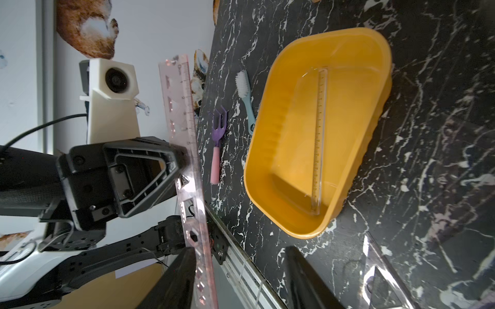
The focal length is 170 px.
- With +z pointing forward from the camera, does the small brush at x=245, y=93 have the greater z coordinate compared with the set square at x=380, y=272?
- yes
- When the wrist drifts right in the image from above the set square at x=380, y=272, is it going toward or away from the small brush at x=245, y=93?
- away from
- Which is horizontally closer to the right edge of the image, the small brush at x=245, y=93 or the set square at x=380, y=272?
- the set square
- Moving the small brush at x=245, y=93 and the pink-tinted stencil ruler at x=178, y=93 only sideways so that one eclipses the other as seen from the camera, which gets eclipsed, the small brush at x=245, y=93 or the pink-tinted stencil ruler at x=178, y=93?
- the small brush
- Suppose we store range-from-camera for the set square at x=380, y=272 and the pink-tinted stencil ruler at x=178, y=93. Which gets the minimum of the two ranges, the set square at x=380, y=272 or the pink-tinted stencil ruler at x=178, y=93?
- the pink-tinted stencil ruler
